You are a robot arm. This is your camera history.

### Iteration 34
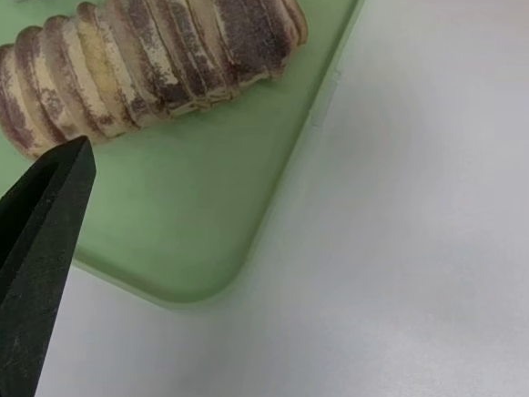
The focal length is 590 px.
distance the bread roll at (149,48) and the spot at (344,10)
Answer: 104 mm
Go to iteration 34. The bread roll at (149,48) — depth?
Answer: 262 mm

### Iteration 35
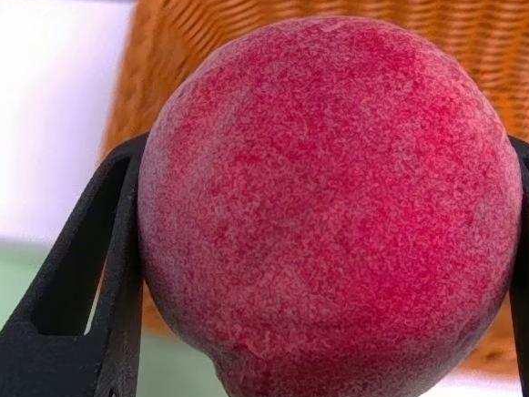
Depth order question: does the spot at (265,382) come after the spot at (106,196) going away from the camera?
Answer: Nope
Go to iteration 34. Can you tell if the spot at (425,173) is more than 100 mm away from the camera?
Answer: Yep
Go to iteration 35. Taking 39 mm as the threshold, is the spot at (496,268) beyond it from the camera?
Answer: Yep
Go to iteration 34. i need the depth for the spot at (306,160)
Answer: 294 mm
